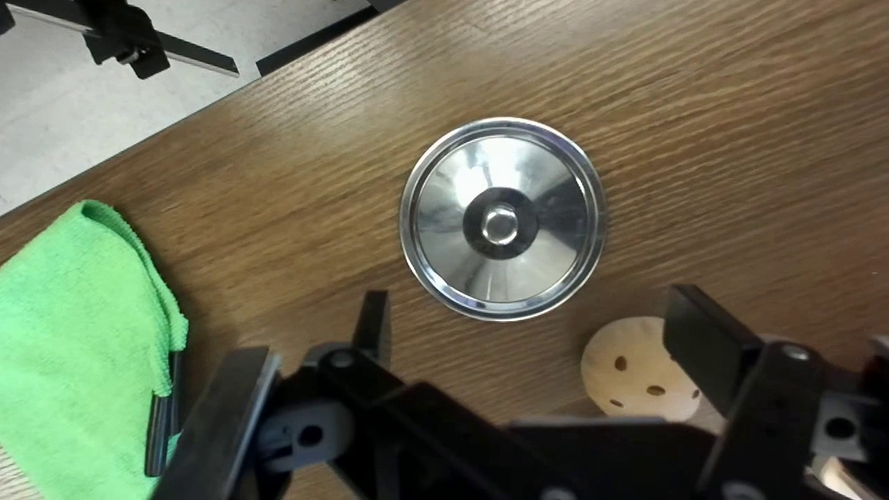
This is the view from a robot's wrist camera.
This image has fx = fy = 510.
Input: Can you estimate how wide the lid actually is? (Unit: centimetres) Answer in a sentence.
Output: It's about 9.8cm across.
Input: How far is the lid from where the picture was taken? (Unit: centimetres) Tell me briefly.
Output: Roughly 24.4cm from the viewpoint.
Input: Checking: how far is the green cloth @ x=94, y=323 from the lid @ x=501, y=221? (Unit: centimetres) Answer in a sentence.
Output: I'd say 22.7cm.
